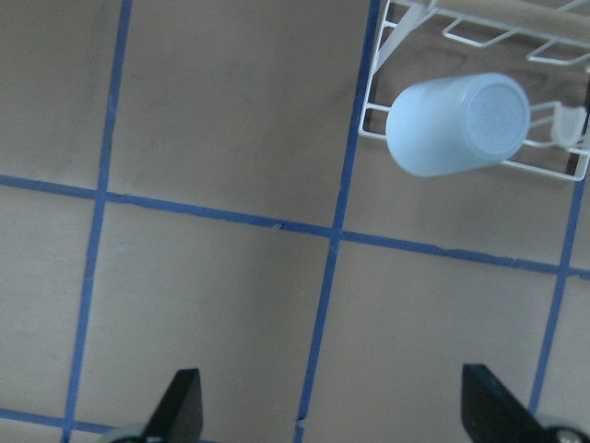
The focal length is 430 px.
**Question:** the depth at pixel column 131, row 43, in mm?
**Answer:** Its depth is about 415 millimetres.

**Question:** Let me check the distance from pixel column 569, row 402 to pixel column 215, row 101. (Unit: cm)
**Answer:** Estimated: 48.4 centimetres.

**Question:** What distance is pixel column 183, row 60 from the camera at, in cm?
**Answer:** The camera is 41.8 centimetres from pixel column 183, row 60.

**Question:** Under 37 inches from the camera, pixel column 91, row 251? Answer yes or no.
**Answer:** Yes.

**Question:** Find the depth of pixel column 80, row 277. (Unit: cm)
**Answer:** Roughly 43.3 centimetres from the viewpoint.

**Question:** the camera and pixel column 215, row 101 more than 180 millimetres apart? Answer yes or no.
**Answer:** Yes.

